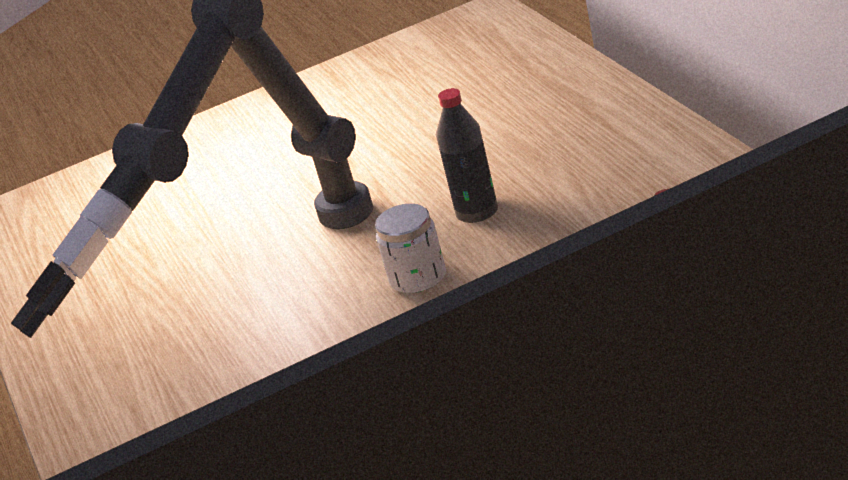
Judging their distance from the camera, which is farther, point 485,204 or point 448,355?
point 485,204

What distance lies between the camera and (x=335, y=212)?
6.805 ft

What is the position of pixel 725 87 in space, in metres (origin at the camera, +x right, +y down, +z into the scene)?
(0.495, -0.250, 2.393)

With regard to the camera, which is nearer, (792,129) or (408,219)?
(408,219)

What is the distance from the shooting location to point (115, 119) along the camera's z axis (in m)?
4.181

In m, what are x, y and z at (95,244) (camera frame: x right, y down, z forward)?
(-0.389, 0.005, 1.726)

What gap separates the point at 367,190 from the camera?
6.896 ft

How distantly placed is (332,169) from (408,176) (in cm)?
16.0

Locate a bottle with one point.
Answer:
[464,160]

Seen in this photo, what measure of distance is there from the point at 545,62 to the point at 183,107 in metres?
0.788

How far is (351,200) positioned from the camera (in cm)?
208.5

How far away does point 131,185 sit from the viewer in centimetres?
172.7

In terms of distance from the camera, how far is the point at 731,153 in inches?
80.06

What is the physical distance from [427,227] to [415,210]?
34 millimetres

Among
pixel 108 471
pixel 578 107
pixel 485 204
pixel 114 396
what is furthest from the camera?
pixel 578 107

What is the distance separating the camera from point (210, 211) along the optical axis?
221.6 centimetres

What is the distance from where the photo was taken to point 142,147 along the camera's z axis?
1.724 meters

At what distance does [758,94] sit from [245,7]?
889mm
